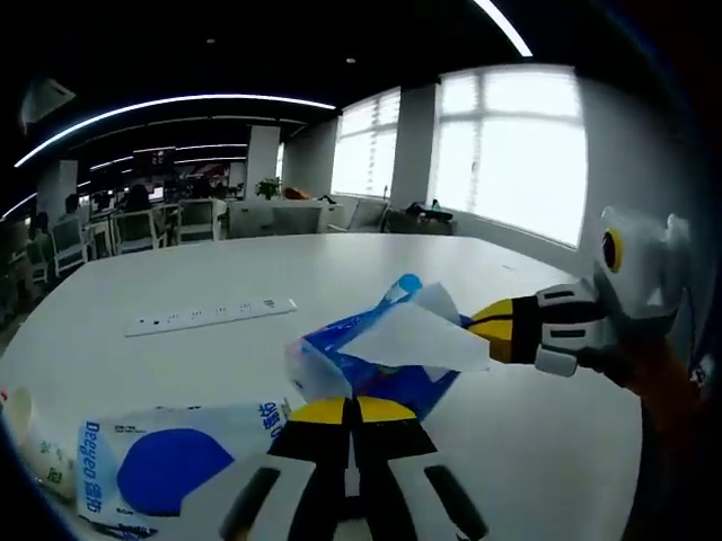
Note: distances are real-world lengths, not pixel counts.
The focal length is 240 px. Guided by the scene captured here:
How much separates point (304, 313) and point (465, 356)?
0.957ft

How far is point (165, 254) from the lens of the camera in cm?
58.5

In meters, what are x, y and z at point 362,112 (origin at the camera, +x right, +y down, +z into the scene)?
(0.054, -2.777, 3.104)

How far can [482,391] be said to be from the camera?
0.241m

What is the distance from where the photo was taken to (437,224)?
2.038 metres

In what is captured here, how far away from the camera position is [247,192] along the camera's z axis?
4.151 m

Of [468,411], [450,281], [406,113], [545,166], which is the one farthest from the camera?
[406,113]

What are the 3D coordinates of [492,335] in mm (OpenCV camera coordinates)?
(104, 40, 163)

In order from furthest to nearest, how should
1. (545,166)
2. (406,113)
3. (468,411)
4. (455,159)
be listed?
(406,113), (455,159), (545,166), (468,411)

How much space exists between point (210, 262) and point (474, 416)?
0.667 m

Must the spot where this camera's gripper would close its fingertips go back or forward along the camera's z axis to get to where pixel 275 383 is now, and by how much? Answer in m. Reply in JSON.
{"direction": "forward", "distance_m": 0.103}

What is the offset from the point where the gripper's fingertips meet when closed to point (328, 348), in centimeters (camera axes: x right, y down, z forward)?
(-1.5, -1.4, 0.5)

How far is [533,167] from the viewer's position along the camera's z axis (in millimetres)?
1320

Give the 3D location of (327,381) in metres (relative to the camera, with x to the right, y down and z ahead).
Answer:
(-0.018, 0.054, 0.124)

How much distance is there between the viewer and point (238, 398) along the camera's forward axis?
19.5cm

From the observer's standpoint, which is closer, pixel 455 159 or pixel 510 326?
pixel 510 326

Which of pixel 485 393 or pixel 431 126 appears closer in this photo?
pixel 485 393

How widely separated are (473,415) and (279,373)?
0.720 ft

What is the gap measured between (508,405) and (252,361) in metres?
0.312

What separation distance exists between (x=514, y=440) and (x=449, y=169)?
2.423 meters

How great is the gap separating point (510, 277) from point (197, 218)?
8.203ft

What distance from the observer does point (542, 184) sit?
1288 millimetres

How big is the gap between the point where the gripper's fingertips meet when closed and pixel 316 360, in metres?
0.024

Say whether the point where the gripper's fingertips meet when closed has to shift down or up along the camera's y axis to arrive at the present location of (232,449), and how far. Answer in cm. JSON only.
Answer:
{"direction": "down", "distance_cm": 7.5}

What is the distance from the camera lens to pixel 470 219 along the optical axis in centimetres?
191.6

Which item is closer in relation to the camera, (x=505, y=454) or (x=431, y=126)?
(x=505, y=454)

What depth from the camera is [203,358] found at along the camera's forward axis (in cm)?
23.7
